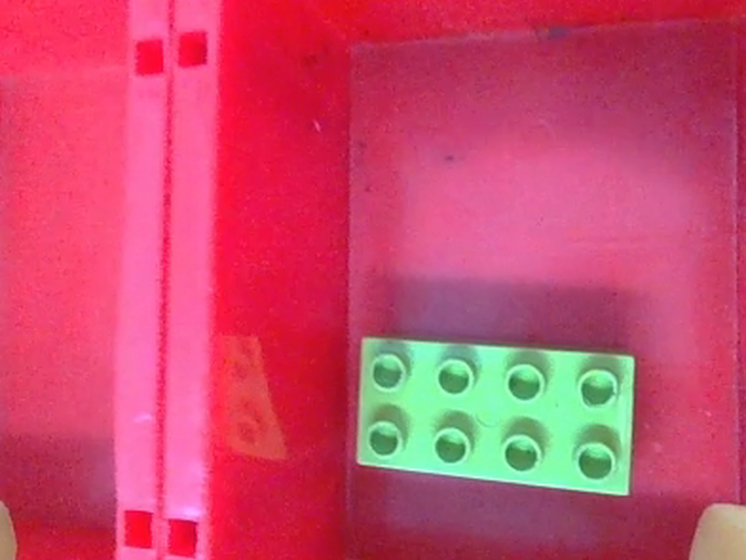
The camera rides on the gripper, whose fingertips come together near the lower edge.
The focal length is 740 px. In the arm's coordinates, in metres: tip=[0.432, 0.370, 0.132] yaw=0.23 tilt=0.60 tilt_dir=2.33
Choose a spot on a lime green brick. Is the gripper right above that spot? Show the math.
Lime green brick: at (507, 414)
Spot straight below the gripper: (474, 429)
Gap right in the picture ~ 0.007 m
Gap up in the picture ~ 0.004 m
Picture right, in the arm's axes = (cos(yaw), sin(yaw)) = (cos(0.23), sin(0.23)) = (0.974, 0.228)
Picture up, in the arm's axes = (-sin(yaw), cos(yaw)) = (-0.228, 0.974)
Move = gap right * picture right + gap up * picture up = 0.007 * (0.974, 0.228) + 0.004 * (-0.228, 0.974) = (0.006, 0.005) m
New position = tip + move = (0.432, 0.370) + (0.006, 0.005) = (0.438, 0.375) m
Length of the move = sqrt(0.006**2 + 0.005**2) = 0.008 m
Lined up (within 0.02 m)? 0.008 < 0.02, so yes
